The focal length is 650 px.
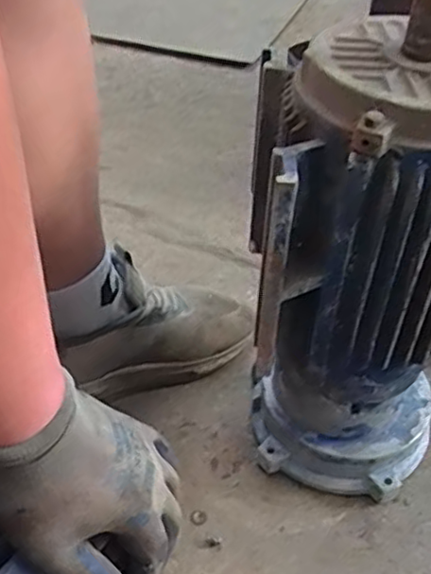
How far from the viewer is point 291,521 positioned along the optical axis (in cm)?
57.7

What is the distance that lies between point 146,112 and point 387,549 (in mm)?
933

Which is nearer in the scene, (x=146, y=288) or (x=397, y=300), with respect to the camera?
(x=397, y=300)

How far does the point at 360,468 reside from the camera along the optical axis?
58.0 cm

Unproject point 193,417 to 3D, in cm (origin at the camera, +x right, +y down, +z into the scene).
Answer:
(-2.3, 13.5, 66.4)

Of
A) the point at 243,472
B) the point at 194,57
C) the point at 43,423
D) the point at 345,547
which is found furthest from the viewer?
the point at 194,57

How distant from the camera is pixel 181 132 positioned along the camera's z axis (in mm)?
1210

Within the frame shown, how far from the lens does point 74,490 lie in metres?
0.363

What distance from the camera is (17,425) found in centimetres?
34.6

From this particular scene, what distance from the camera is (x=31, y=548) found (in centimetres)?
36.2

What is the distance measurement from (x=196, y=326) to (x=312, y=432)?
176 mm

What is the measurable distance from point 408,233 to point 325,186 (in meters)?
0.060

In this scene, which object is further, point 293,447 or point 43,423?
point 293,447

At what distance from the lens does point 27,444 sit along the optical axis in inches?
14.02

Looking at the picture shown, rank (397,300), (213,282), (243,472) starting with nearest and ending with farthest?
(397,300) < (243,472) < (213,282)

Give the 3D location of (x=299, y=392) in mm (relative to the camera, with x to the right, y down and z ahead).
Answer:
(74, 93, 561)

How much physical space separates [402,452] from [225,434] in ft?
0.590

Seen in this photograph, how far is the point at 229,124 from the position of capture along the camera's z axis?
4.026 ft

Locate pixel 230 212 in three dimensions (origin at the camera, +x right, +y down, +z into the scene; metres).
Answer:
(0.023, -0.109, 0.983)

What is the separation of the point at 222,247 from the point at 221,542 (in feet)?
1.444

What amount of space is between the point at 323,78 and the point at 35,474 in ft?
0.938

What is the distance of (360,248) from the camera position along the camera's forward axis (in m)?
0.417
